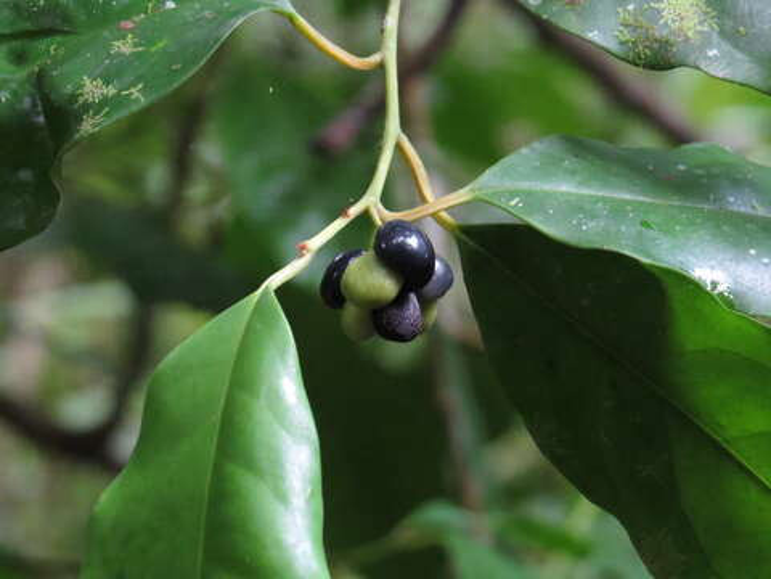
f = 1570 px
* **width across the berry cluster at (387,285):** 16 mm.
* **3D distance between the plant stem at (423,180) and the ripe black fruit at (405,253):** 20 mm.
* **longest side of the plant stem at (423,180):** 15 mm.
